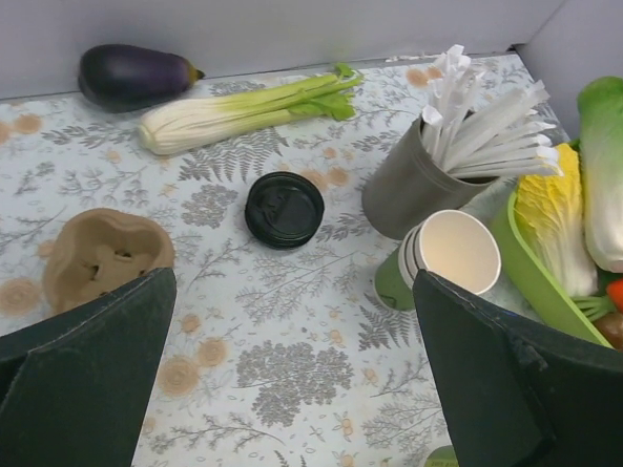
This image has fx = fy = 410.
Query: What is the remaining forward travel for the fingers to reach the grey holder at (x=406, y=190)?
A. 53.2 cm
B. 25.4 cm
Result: B
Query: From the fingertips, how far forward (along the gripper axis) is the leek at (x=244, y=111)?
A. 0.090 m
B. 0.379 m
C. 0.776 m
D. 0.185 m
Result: B
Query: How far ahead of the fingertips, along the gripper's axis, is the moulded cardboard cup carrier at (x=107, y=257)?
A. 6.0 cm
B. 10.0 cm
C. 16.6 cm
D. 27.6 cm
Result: C
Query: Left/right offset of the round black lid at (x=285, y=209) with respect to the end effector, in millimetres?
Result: 16 mm to the left
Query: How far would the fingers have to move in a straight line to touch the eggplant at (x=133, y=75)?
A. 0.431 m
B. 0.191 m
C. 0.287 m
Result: A
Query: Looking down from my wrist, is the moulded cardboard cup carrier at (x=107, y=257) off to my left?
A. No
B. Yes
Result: B
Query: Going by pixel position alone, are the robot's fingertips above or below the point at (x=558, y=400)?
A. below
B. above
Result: B
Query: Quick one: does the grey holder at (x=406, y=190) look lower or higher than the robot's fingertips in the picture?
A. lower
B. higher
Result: B
